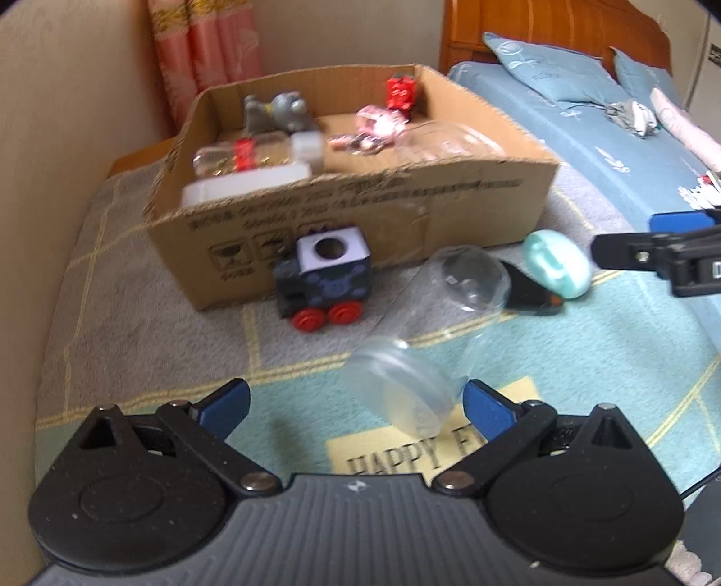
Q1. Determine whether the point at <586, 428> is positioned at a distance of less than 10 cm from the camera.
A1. Yes

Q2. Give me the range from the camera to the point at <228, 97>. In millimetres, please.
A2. 298 mm.

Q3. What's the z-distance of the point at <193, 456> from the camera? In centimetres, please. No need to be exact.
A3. 7 cm.

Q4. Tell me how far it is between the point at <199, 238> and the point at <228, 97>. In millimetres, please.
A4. About 245 mm apart.

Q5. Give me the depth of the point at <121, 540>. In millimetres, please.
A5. That's 35 mm.

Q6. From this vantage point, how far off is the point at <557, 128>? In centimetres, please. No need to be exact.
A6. Approximately 66 cm.

